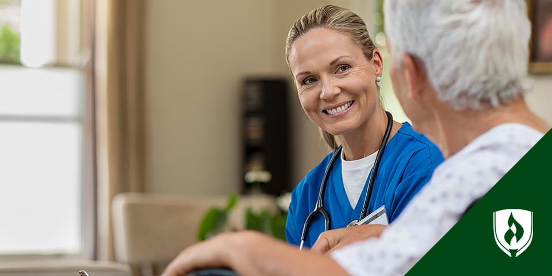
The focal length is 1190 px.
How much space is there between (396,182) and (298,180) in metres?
8.67

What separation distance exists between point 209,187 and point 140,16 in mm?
1711

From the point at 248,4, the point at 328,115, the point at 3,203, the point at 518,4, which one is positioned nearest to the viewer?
the point at 518,4

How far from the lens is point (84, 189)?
950 centimetres

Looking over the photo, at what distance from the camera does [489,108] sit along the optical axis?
128cm

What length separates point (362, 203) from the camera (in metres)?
2.32

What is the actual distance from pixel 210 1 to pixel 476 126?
950 centimetres

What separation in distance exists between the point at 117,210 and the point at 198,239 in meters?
1.11

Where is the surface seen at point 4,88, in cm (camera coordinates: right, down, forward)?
(-210, -38, 919)

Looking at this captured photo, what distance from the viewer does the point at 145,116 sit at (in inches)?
394

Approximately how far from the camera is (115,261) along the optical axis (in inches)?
366

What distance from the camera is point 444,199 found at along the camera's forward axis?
1204 millimetres

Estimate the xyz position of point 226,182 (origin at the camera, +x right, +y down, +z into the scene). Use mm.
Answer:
(-447, 405, 10813)

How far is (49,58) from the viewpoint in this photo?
30.8ft

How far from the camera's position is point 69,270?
17.1ft

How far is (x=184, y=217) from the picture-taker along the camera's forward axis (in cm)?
780

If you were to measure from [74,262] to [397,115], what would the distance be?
304 centimetres

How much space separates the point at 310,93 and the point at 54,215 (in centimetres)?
718

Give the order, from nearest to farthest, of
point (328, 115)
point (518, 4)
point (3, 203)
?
1. point (518, 4)
2. point (328, 115)
3. point (3, 203)

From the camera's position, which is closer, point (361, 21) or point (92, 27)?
point (361, 21)

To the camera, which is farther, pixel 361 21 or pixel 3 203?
pixel 3 203

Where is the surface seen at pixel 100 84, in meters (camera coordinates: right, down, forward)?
(-1.40, -0.43, 9.48)

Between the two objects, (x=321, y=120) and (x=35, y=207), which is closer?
(x=321, y=120)
